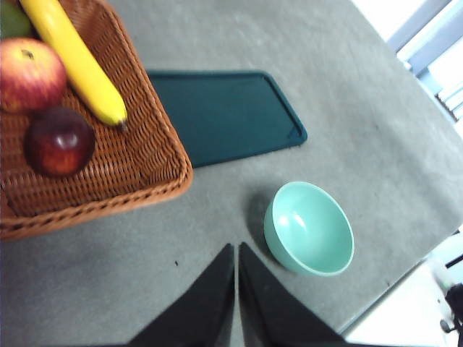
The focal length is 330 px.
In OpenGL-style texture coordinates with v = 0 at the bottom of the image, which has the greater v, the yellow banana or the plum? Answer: The yellow banana.
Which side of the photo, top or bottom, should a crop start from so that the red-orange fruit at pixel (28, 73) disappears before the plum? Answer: Top.
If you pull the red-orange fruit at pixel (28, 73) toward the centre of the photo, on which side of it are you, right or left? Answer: Right.
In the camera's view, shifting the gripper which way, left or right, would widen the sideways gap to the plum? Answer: Right.
